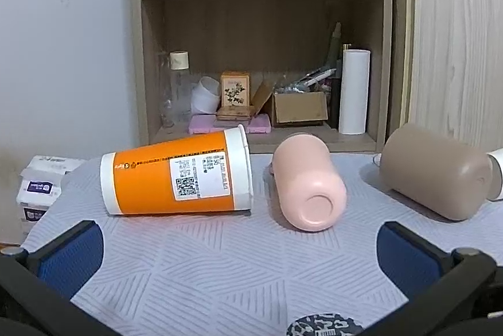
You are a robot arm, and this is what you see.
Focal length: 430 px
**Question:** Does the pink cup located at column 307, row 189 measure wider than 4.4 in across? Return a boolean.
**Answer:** False

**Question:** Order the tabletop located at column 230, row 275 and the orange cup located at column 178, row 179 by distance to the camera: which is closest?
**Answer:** Should be the tabletop.

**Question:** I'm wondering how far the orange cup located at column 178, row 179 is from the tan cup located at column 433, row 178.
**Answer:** Straight line: 9.5 in.

